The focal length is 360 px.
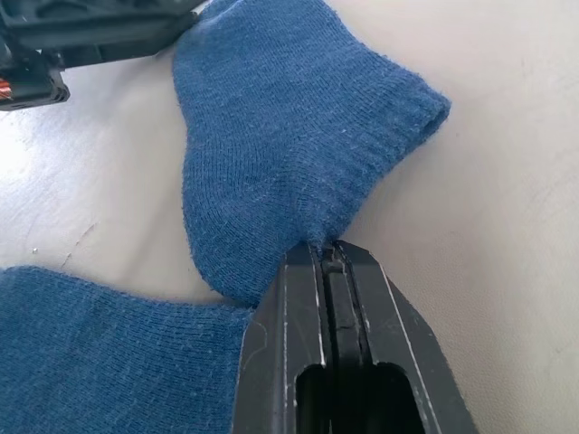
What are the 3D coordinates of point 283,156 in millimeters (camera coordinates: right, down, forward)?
(0, -18, 108)

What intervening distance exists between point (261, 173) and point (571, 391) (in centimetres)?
9.3

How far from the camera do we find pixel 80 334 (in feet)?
0.333

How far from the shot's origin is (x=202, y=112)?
0.435 ft

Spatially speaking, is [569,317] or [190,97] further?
[190,97]

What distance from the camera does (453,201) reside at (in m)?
0.103

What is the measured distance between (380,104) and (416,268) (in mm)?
49

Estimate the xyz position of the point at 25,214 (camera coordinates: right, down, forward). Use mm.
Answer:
(-115, -1, 156)

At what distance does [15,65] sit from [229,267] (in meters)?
0.125

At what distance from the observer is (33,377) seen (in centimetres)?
9.9

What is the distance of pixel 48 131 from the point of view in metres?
0.183

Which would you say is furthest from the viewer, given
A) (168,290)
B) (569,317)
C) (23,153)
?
(23,153)

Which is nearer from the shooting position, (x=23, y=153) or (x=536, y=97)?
(x=536, y=97)

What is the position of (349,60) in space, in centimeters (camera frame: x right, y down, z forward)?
(2.2, -5.3, 11.9)

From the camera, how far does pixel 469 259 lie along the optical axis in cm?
9.5

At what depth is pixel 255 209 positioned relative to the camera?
10.4 centimetres

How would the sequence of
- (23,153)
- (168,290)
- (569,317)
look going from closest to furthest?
(569,317) < (168,290) < (23,153)

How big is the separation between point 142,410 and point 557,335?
0.103 metres

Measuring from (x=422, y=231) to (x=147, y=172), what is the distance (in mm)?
110

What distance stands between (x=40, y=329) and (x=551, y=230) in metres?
0.149

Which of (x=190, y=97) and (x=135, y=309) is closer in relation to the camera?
(x=135, y=309)

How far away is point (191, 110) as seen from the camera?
137 mm

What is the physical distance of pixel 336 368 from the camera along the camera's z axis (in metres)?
0.059
